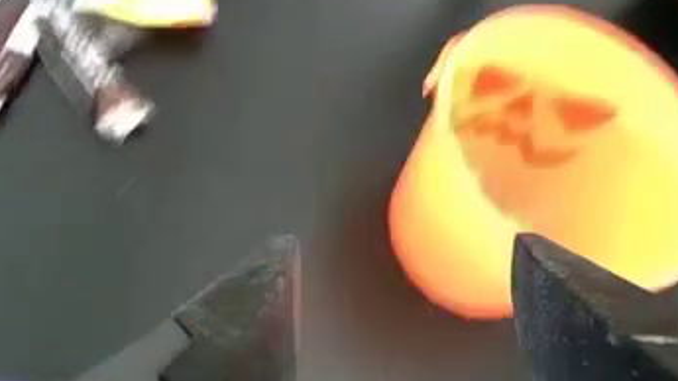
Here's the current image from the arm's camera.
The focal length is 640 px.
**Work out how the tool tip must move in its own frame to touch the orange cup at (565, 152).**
Right: 4.9 in, then down: 2.9 in, then forward: 10.7 in.

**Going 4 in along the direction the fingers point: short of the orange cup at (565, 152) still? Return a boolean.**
True

